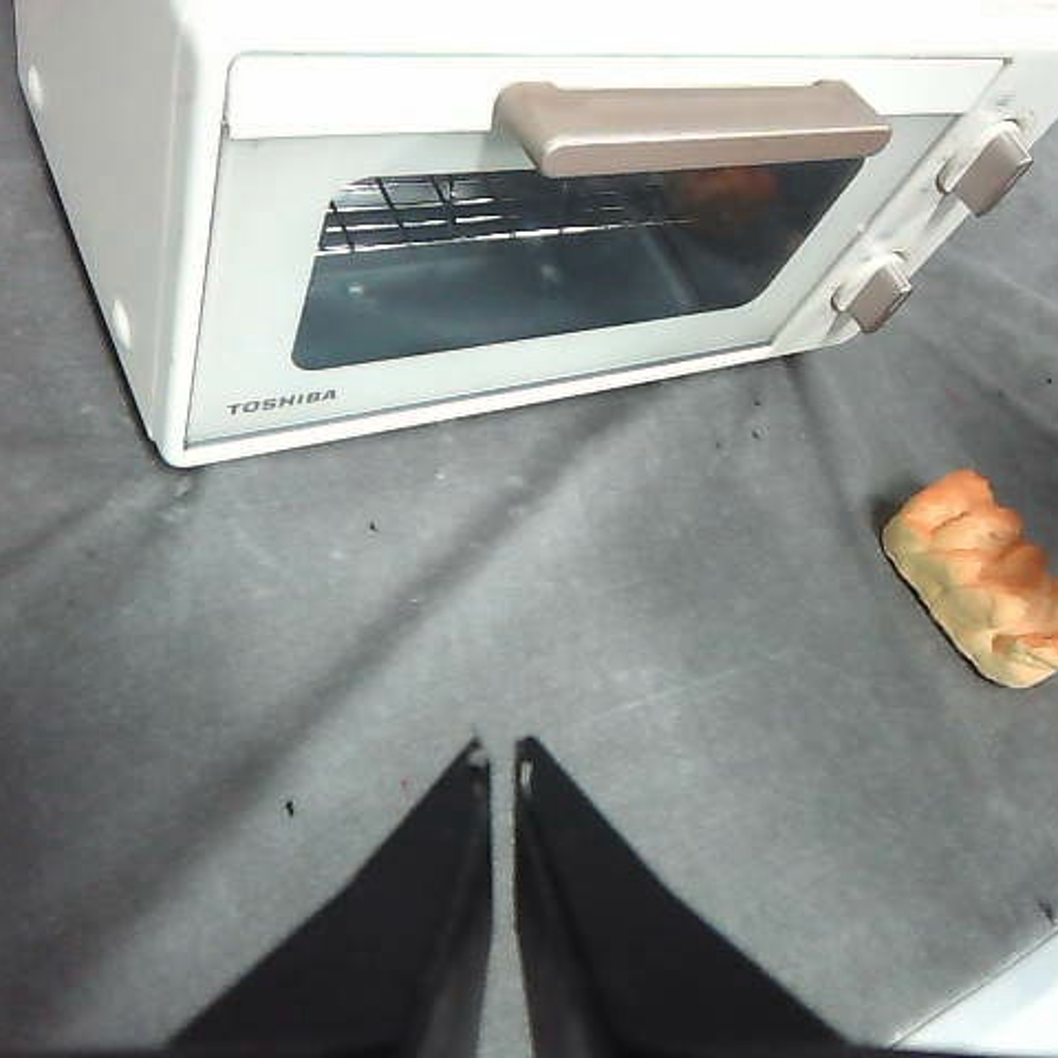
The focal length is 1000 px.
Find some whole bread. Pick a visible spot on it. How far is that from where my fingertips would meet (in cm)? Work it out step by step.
Where the fingertips would meet: at (503, 732), depth ≈ 13.3 cm
Whole bread: at (988, 576), depth ≈ 46.3 cm
Forward = object depth - fingertip depth = 46.3 - 13.3 = 33.0 cm
Right of the fingertips ≈ 22.3 cm
Down from the fingertips ≈ -0.6 cm
Distance = sqrt(forward^2 + right^2 + down^2) = sqrt(33.0^2 + 22.3^2 + (-0.6)^2) = 39.8 cm
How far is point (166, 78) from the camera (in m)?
0.25
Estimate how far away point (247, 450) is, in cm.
37.7
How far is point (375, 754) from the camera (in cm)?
36.2
